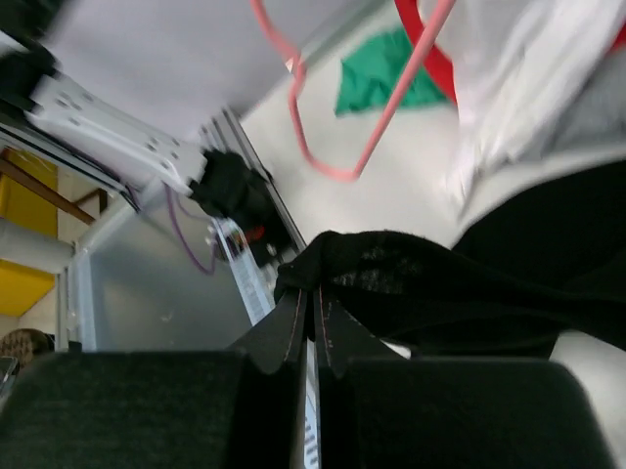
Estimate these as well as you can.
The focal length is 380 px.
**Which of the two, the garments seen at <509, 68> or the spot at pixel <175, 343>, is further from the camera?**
the spot at pixel <175, 343>

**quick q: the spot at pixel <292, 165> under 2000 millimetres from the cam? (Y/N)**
Y

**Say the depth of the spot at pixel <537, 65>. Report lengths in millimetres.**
The depth is 406 millimetres.

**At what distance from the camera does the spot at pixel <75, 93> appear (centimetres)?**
The depth is 44.5 centimetres.

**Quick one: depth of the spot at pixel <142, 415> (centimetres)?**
3.1 centimetres, roughly.

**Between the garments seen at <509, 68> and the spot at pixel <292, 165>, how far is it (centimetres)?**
It's about 34.6 centimetres.

